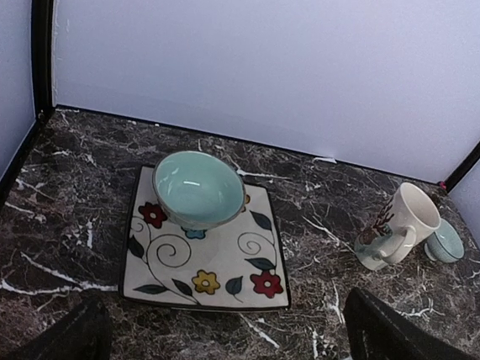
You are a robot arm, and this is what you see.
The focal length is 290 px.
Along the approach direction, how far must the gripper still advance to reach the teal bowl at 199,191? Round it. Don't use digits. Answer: Twenty-seven centimetres
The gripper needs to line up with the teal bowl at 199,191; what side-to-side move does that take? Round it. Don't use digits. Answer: Four centimetres to the left
